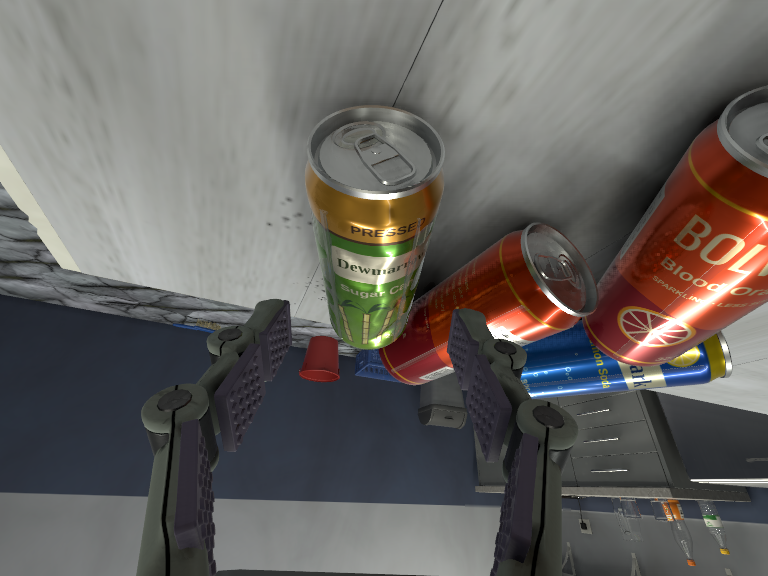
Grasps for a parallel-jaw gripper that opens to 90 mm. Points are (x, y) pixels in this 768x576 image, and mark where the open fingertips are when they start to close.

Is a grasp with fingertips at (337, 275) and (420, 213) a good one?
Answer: No

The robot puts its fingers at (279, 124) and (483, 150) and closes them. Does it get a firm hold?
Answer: No

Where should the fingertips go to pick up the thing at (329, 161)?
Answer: [[306, 244], [439, 253]]

